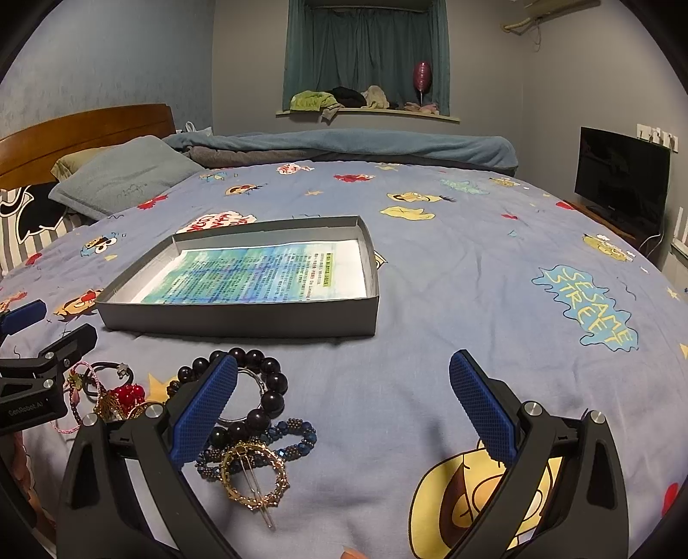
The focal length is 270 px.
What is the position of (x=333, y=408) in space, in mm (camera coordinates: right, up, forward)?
(-4, -76, 146)

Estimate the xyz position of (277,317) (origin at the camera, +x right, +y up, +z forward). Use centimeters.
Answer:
(-4.6, -2.5, 18.8)

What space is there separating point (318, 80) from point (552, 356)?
114.72 inches

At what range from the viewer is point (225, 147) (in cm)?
110.8

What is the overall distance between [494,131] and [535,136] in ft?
1.361

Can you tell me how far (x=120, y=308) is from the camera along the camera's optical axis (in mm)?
189

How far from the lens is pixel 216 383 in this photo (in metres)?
0.086

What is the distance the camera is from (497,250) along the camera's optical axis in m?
0.323

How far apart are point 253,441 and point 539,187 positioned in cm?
236.0

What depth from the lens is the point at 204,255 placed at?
353mm

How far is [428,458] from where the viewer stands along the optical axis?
0.368 feet

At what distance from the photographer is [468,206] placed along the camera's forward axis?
511mm

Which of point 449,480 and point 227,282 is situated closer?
point 449,480

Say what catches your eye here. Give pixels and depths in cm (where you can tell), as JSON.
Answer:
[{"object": "shallow grey cardboard tray", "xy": [241, 320], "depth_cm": 19.1}, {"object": "blue bead bracelet", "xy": [297, 443]}, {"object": "big black bead bracelet", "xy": [271, 387]}, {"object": "gold hair ring", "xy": [254, 477]}]

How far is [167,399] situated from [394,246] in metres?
0.306

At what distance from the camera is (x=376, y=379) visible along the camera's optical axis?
161mm

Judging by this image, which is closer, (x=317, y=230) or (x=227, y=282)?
(x=227, y=282)

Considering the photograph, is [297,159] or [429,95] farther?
[429,95]
